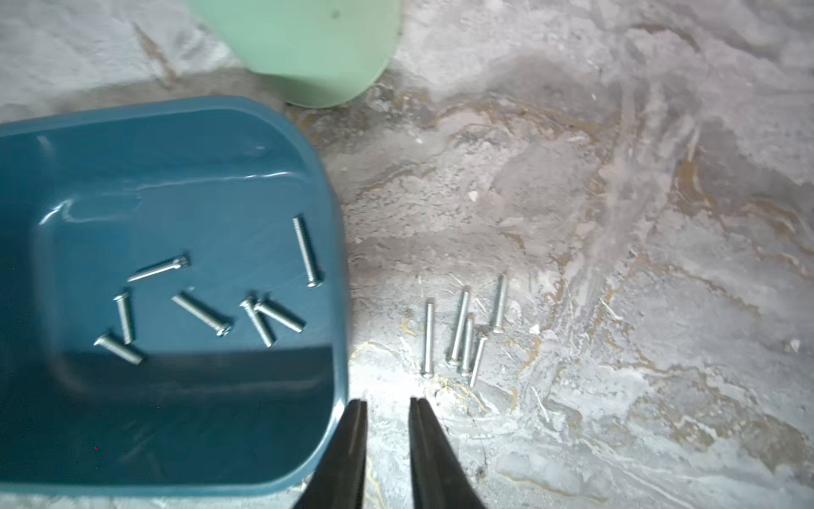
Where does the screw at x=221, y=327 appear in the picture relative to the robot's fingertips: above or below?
above
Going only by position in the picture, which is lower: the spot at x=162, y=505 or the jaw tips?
the spot at x=162, y=505
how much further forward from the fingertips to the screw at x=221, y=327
~8.8 centimeters
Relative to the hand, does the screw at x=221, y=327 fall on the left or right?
left
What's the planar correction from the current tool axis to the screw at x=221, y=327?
left 11.6 centimeters / down 4.1 centimeters
